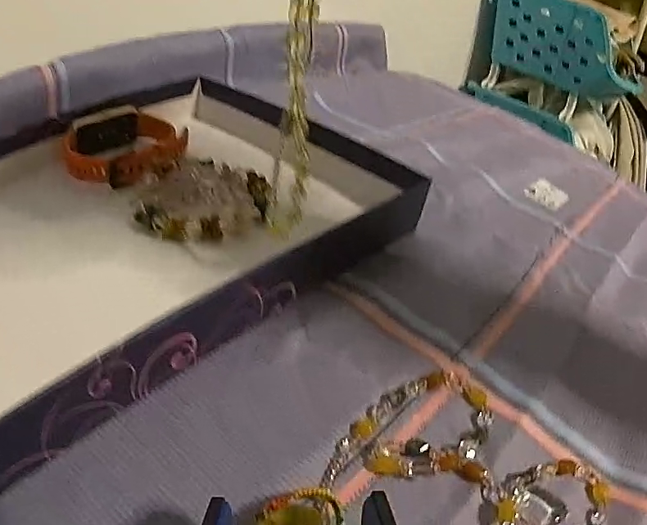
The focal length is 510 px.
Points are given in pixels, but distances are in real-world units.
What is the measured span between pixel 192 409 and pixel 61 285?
86mm

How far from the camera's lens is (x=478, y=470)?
15.2 cm

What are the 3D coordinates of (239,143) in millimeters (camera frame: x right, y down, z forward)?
(-53, -79, 318)

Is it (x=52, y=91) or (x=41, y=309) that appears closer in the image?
(x=41, y=309)

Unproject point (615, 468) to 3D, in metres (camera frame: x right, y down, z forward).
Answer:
(0.117, 0.073, 0.161)

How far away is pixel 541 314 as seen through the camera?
228 mm

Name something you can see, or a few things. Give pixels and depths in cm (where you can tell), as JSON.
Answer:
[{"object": "beaded bracelet", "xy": [202, 207]}, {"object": "jewelry tray", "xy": [96, 411], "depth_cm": 13.7}, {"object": "green-gold chain necklace", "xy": [302, 68]}]

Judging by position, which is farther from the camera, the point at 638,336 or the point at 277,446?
the point at 638,336

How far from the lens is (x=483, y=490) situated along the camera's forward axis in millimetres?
146

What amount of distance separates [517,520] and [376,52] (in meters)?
0.579

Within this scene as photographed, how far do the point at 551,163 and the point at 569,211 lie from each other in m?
0.087

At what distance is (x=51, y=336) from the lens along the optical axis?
0.550ft

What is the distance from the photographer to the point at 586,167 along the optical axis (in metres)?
0.419

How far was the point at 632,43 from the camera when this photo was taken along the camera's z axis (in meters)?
0.854

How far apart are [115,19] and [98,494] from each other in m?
0.367

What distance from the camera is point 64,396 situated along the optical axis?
0.401 feet

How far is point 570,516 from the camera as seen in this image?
142mm

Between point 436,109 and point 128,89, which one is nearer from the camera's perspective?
point 128,89
